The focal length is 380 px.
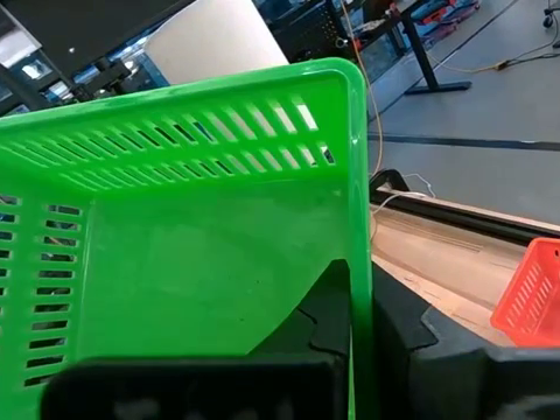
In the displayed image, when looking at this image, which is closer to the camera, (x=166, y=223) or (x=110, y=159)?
(x=110, y=159)

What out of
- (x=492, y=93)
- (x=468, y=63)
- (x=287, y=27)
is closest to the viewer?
(x=287, y=27)

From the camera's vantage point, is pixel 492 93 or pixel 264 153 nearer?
pixel 264 153

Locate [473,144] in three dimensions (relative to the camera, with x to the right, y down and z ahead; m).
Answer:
(1.251, -0.427, 2.334)

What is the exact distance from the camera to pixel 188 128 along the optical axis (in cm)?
14.8

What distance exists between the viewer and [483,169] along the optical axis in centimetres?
206.5

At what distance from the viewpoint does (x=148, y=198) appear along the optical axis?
0.673 feet

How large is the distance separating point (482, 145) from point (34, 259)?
8.306 ft

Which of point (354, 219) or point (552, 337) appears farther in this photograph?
point (552, 337)

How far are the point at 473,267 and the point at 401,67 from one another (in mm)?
4086

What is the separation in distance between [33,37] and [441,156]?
9.958ft

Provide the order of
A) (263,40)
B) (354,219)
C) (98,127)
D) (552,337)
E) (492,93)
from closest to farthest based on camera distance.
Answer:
(354,219) → (98,127) → (552,337) → (263,40) → (492,93)

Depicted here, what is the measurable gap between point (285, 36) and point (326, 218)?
2464 mm

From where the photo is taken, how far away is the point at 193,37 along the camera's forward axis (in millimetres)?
462

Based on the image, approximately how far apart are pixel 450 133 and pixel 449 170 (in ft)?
1.654

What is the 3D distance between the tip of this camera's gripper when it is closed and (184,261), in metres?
0.105

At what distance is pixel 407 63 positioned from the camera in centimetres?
404.1

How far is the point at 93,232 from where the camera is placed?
8.35 inches

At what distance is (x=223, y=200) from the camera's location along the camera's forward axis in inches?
7.45

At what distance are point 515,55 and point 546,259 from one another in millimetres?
3418

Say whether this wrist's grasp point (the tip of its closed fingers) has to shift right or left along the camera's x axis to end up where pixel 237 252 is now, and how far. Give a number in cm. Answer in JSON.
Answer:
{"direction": "left", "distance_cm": 4.1}

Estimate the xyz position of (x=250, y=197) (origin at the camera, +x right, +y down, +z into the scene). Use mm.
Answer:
(-14, -6, 184)

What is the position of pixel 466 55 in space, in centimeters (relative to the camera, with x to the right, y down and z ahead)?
(187.8, -156.0, 363.4)

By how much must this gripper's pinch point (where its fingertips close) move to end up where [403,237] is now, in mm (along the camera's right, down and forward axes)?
(174, 25, 474)

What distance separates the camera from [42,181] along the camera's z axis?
0.195 meters

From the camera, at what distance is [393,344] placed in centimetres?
6.4

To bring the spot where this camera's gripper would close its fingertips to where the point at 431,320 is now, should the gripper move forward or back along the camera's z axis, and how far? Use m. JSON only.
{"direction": "back", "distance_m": 0.042}
